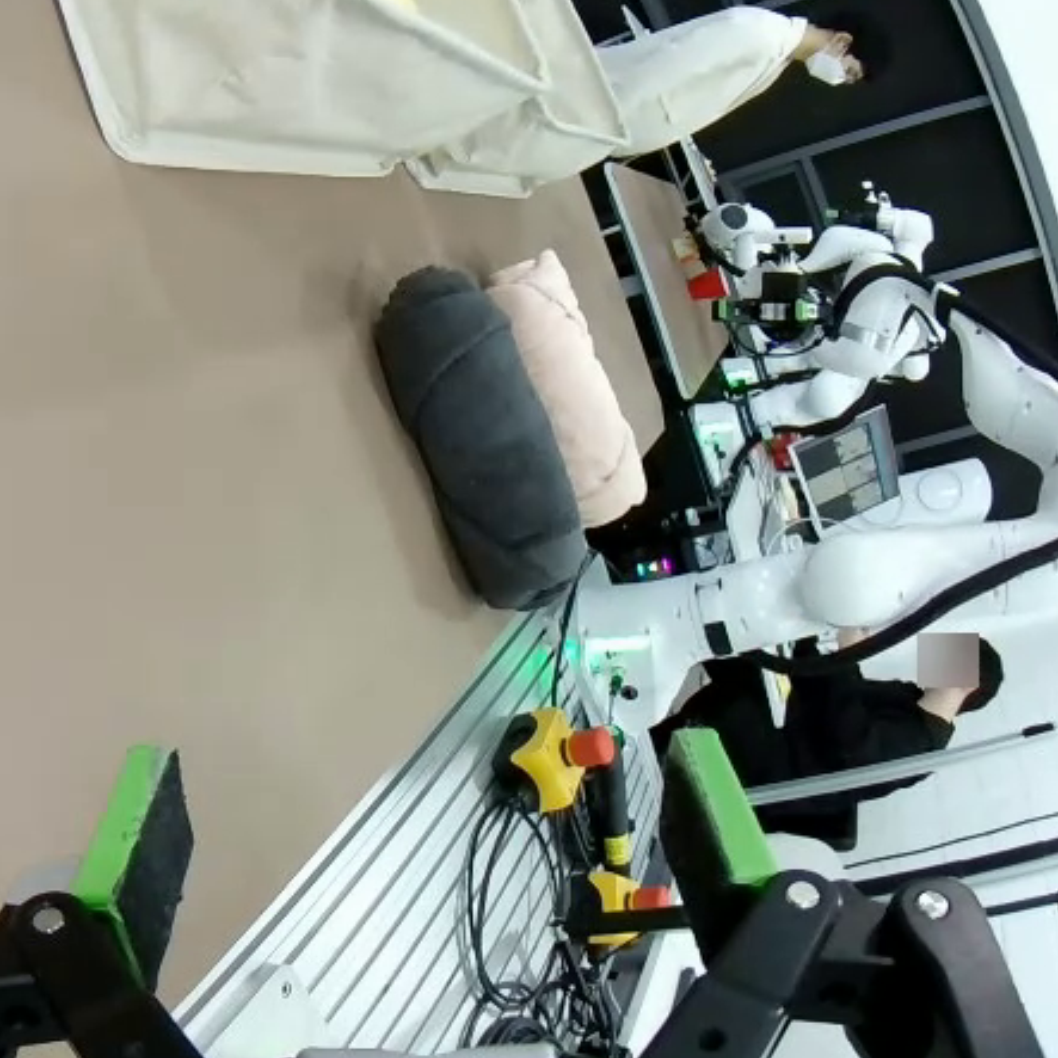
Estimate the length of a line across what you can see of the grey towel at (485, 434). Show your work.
Actual span ~ 8.0 cm
Endpoints: (422, 461), (546, 410)
Span in pixels = sqrt((546 - 422)**2 + (461 - 410)**2) = 134 px
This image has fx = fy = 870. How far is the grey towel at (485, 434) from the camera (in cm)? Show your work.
Distance = focal length * actual span / span in pixels = 870 * 8.0 / 134 = 51.9 cm
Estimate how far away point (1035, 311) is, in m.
3.479
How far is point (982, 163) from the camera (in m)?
3.335
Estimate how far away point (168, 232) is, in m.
0.370
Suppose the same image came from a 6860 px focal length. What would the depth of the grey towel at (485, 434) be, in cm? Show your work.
Distance = focal length * actual span / span in pixels = 6860 * 8.0 / 134 = 409.6 cm
